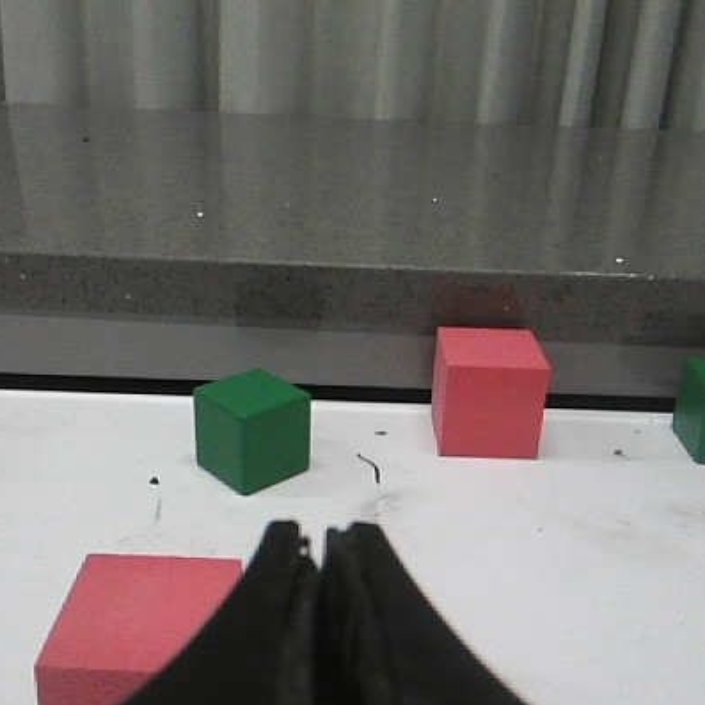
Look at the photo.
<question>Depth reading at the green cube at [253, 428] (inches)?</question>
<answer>About 18 inches</answer>
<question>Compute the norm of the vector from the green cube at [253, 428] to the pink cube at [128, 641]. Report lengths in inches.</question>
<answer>About 7 inches</answer>
